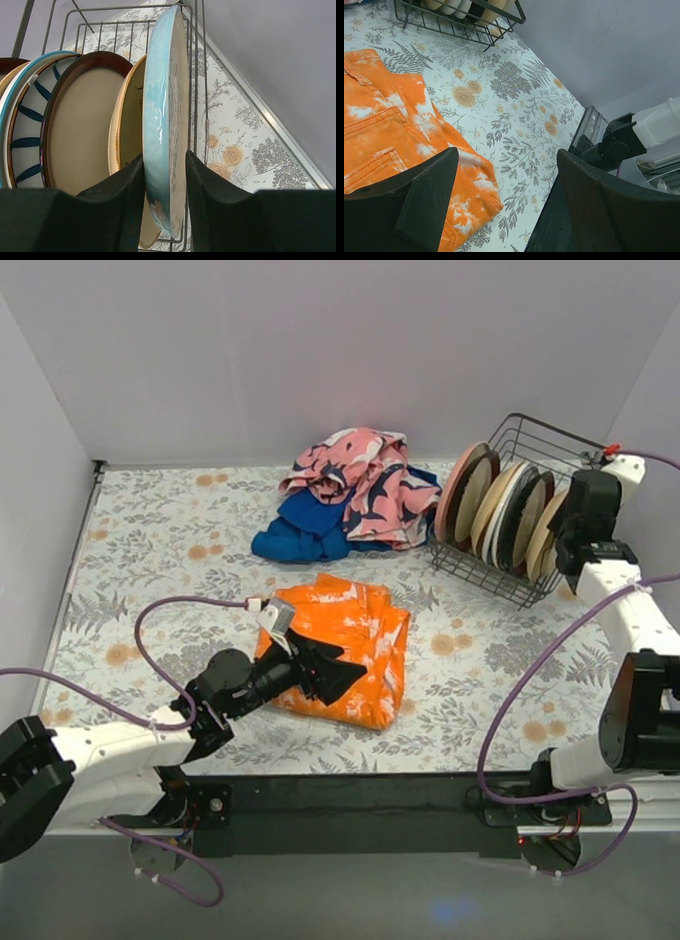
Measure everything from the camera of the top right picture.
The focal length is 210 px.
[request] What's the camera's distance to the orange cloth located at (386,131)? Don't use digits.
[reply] twenty-three centimetres
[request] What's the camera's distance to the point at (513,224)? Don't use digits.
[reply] thirty centimetres
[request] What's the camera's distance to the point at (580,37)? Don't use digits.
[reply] sixty-one centimetres
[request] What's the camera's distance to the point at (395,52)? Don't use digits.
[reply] thirty-three centimetres
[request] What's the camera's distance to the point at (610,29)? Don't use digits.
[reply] fifty-seven centimetres
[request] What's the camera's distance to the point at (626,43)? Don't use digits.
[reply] fifty-six centimetres
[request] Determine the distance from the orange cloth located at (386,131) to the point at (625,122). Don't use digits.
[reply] forty centimetres
